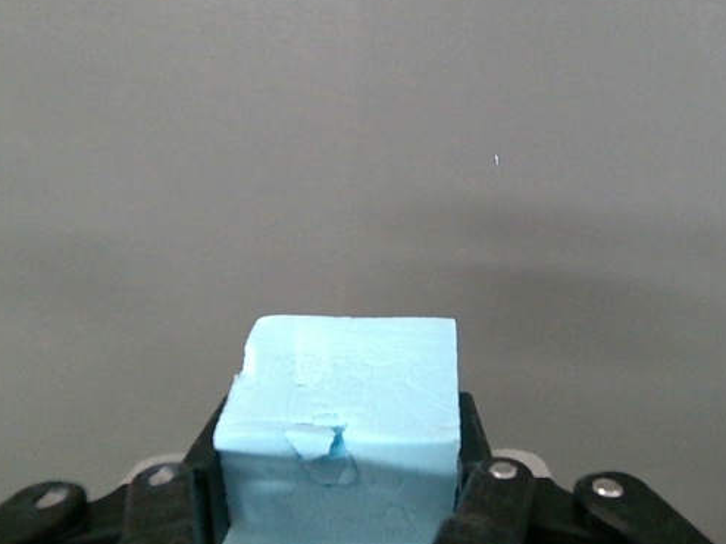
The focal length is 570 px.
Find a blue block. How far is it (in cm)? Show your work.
Pixel: (337, 434)
Edge pixels: (215, 446), (459, 446)
Apparent span = 459 - 215 = 244 px
Real span: about 5.3 cm
Distance from the camera = focal length * real span / apparent span = 570 * 5.3 / 244 = 12.4 cm
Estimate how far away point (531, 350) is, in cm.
56.8
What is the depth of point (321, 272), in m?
0.55
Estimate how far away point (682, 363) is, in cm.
56.9
